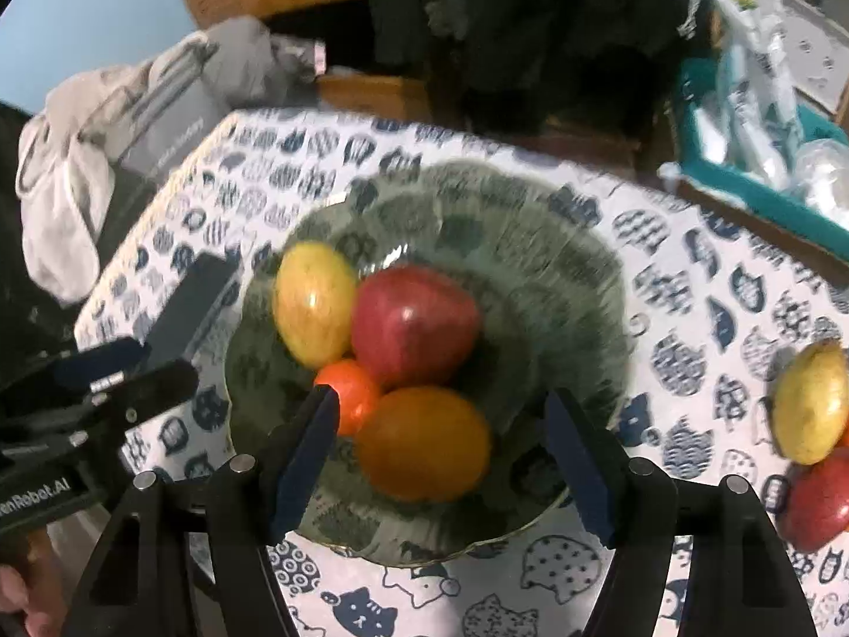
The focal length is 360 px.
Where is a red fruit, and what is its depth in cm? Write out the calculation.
Pixel: (414, 322)
Endpoints: (351, 331), (481, 318)
Span in the image = √((481 - 351)² + (331 - 318)²) = 131 px
Physical span ≈ 6.8 cm
Distance = focal length × physical span / span in the image = 360 × 6.8 / 131 = 18.7 cm
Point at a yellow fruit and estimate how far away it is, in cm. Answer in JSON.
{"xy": [314, 288], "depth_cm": 20.2}
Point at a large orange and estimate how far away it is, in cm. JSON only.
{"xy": [424, 444], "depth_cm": 14.8}
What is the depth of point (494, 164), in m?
0.273
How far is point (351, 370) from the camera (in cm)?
19.5
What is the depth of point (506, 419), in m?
0.198
